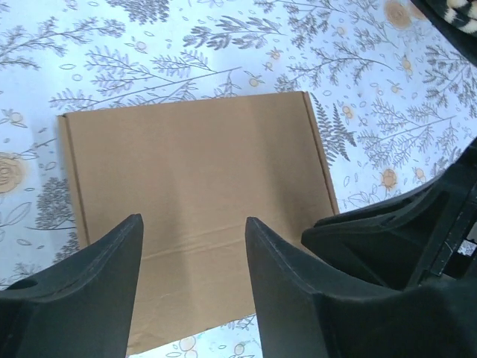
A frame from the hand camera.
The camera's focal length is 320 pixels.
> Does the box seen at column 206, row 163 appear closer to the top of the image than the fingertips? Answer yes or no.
Yes.
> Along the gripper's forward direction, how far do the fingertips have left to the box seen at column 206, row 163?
8.1 centimeters from the fingertips.
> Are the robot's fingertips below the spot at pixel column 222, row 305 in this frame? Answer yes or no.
No.
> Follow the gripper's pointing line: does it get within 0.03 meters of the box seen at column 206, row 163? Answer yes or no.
No.
